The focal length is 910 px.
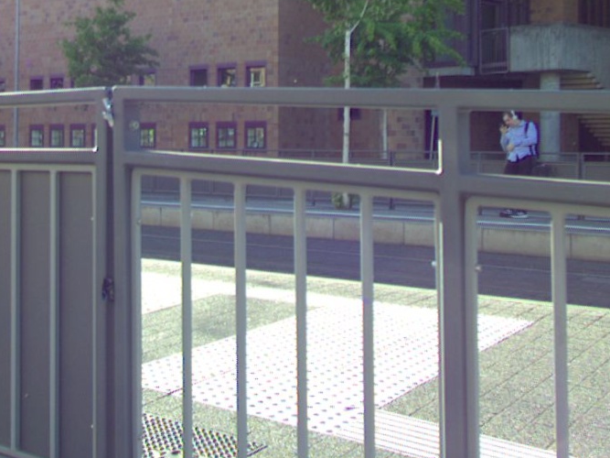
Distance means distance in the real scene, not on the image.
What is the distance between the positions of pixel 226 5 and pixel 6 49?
11.4 metres

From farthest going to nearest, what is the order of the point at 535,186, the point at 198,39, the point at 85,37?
1. the point at 198,39
2. the point at 85,37
3. the point at 535,186

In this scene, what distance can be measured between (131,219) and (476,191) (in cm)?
537

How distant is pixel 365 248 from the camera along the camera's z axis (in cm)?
1207

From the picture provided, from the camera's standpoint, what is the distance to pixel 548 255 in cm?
1148

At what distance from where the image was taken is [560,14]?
34.4 metres

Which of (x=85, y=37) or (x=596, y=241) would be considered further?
(x=85, y=37)

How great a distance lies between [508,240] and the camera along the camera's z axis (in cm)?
1166

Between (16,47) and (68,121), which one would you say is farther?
(68,121)

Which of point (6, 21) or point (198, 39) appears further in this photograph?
point (6, 21)

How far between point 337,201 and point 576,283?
6591 millimetres

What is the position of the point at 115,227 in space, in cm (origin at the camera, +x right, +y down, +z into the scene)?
(-302, 1, 1446)

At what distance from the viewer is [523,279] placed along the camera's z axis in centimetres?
978

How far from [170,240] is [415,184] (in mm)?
4347

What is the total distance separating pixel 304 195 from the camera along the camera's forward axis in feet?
53.6

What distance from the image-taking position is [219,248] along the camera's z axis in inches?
461

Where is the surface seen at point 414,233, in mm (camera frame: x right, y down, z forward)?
(1335, 34, 12240)

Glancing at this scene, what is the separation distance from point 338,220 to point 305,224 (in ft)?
1.63

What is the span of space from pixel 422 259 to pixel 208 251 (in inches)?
101

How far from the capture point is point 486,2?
33279 mm

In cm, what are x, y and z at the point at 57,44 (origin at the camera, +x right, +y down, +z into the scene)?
(-997, -720, 3554)

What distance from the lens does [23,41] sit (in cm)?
3644

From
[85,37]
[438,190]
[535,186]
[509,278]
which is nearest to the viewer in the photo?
[509,278]
